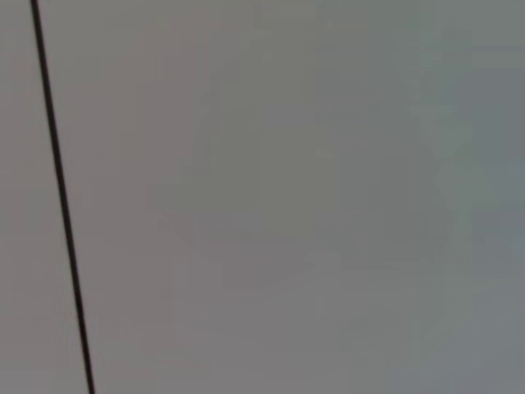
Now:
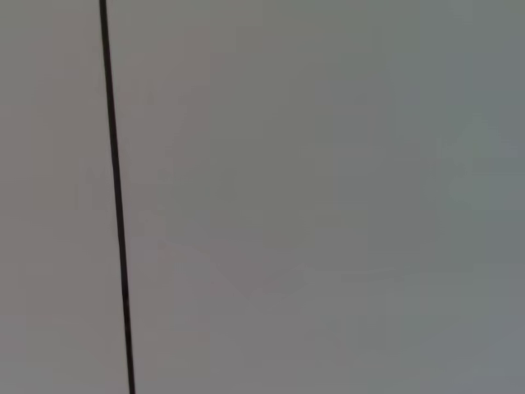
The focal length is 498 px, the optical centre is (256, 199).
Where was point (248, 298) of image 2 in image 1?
[210, 300]
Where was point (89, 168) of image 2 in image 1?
[37, 175]
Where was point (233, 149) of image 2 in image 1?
[187, 149]
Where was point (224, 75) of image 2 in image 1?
[174, 74]
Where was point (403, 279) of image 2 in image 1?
[367, 272]
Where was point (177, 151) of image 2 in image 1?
[129, 153]
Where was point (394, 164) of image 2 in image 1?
[353, 158]
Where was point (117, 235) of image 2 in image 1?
[70, 243]
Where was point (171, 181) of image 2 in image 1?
[124, 185]
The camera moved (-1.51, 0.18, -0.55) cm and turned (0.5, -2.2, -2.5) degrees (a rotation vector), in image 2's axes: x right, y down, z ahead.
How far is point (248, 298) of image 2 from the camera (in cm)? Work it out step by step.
Same point in image 1: (210, 300)
Lens distortion: small
Without the rotation = (210, 300) rotated by (-0.5, 2.2, 2.5) degrees = (225, 303)
Disparity in x = 225 - 248 = -23 px
Pixels from centre = 225 - 256 = -31 px
Depth = (focal length * move right - pixels from centre * move ahead) / disparity = (498 * (-1.51) - (-31) * (-0.55)) / (-23) = (-751.98 - 17.05) / (-23) = -769.03 / (-23) = 33.4 cm
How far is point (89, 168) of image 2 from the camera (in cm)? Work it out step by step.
Same point in image 1: (37, 175)
Lens distortion: small
Without the rotation = (37, 175) rotated by (-0.5, 2.2, 2.5) degrees = (61, 171)
Disparity in x = 61 - 89 = -28 px
Pixels from centre = 61 - 256 = -195 px
Depth = (focal length * move right - pixels from centre * move ahead) / disparity = (498 * (-1.51) - (-195) * (-0.55)) / (-28) = (-751.98 - 107.25) / (-28) = -859.23 / (-28) = 30.7 cm
